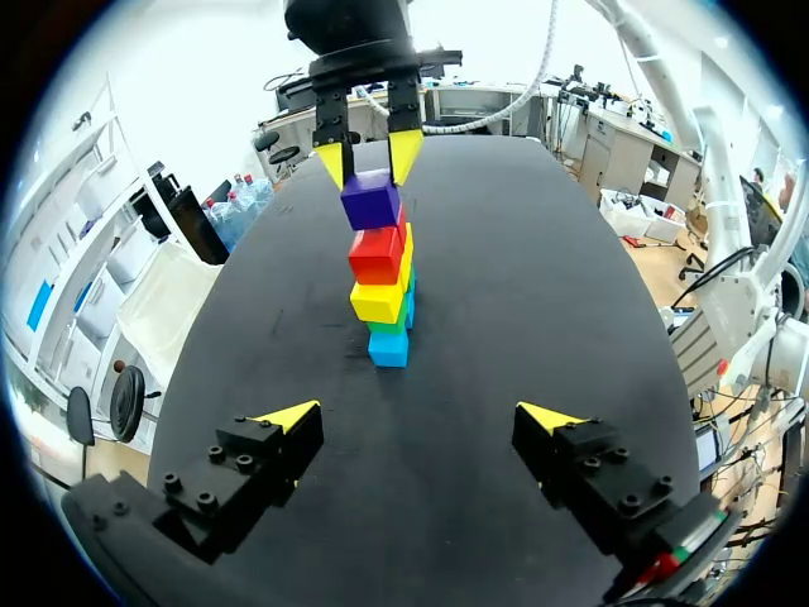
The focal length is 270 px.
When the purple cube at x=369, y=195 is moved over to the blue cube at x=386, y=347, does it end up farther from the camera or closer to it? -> farther
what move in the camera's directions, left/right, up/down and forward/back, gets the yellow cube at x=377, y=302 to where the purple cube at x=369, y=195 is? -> left 1 millimetre, then up 66 millimetres, then back 36 millimetres
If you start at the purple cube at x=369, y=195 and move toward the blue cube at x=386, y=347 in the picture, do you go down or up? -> down
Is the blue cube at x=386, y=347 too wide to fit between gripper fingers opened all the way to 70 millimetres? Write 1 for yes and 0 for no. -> 0
